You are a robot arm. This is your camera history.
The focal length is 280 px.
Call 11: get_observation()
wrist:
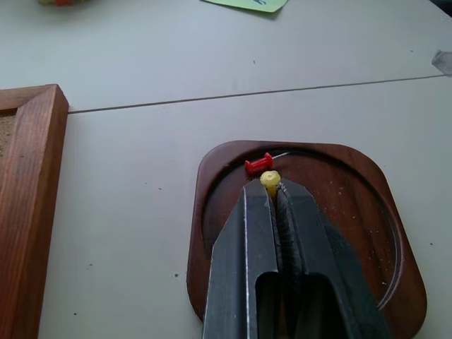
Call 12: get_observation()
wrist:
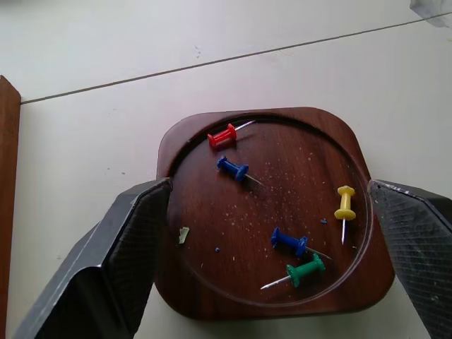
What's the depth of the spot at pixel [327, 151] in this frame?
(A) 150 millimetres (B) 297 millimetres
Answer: A
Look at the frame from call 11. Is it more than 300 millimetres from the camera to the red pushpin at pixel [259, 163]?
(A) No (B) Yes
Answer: A
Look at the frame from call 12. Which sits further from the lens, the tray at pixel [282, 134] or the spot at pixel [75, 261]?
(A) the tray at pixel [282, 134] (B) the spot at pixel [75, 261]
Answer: A
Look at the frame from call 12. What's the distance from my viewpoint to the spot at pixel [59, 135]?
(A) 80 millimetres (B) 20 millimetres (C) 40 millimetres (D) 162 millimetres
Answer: D
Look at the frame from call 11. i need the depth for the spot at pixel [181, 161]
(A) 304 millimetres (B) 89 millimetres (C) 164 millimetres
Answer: C
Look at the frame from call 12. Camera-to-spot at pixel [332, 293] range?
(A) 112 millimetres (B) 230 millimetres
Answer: A
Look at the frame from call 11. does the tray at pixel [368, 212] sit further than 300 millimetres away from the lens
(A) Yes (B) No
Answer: B
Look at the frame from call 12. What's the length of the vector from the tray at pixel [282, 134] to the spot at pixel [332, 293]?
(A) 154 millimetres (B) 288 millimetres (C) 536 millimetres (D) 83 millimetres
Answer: D
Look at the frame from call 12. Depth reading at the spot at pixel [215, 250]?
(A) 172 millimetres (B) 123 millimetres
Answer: B
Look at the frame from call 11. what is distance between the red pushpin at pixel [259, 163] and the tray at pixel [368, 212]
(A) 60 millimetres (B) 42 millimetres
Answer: A
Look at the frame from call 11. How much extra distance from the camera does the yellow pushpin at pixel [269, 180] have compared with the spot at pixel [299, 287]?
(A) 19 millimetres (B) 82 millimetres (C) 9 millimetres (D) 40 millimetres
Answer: D
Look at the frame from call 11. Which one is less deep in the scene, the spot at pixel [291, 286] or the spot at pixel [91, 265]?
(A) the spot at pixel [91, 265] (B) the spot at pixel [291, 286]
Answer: B
